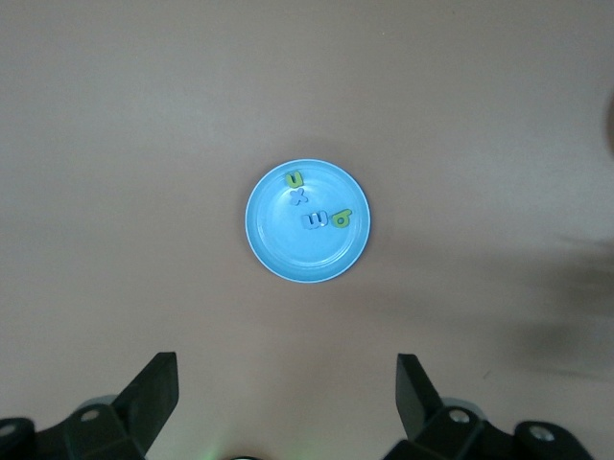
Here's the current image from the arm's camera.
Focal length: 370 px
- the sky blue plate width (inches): 7.9
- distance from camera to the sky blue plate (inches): 24.5
